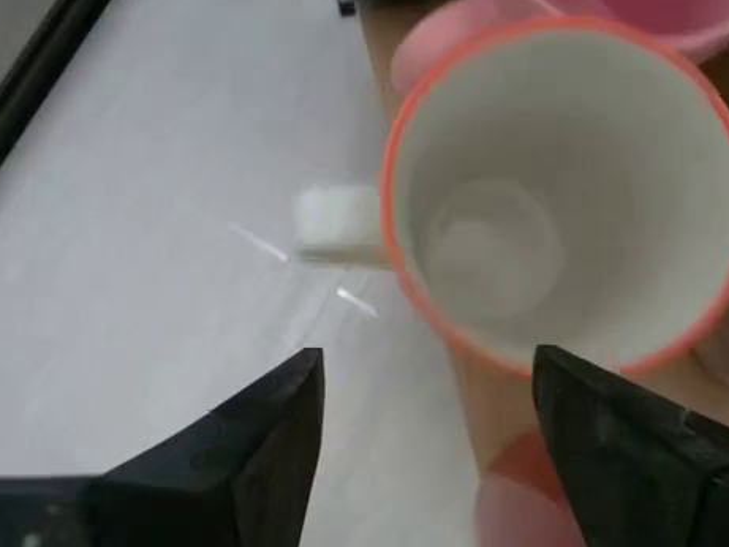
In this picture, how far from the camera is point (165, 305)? about 14.9 inches
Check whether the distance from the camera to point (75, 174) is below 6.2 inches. no
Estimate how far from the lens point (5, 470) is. about 14.9 inches
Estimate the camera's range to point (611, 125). about 5.2 inches
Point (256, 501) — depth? about 2.5 inches
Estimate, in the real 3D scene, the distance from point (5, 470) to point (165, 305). about 6.6 inches
